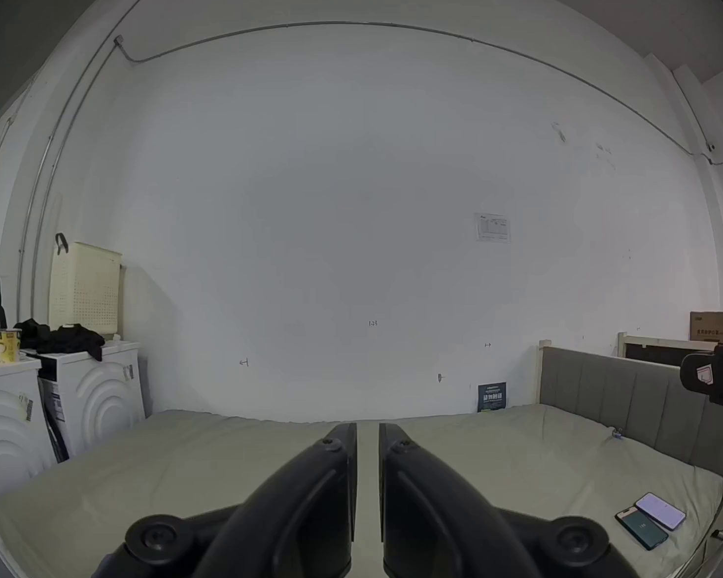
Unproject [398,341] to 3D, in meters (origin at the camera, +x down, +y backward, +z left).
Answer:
(0.257, -1.333, -0.182)

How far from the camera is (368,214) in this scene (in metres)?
1.381

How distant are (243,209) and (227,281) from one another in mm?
379

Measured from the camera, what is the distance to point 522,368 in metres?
1.355

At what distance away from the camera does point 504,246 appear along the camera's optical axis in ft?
4.629

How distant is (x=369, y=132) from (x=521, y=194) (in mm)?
960

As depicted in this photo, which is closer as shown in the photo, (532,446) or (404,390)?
(532,446)

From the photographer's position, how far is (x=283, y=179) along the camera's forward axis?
1.374 meters

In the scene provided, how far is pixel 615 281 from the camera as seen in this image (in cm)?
144.1

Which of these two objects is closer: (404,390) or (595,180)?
(404,390)

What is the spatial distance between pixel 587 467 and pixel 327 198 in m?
1.566

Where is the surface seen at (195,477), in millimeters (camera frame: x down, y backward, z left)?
(559, -618, 507)

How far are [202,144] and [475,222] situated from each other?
1.642m

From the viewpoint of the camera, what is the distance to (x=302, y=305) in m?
1.325

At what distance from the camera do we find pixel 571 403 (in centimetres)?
97.2

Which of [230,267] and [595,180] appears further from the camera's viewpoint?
[595,180]

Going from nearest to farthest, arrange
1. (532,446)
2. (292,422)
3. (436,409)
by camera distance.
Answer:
(532,446), (292,422), (436,409)

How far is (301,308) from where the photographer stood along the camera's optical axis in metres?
1.323

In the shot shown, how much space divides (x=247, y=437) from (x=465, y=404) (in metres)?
1.073

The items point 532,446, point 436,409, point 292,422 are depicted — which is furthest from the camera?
point 436,409

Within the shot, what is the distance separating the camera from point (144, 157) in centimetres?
134.3

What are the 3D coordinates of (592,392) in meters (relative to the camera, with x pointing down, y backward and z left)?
(0.425, -0.857, -0.975)

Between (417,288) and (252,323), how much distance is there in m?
0.834
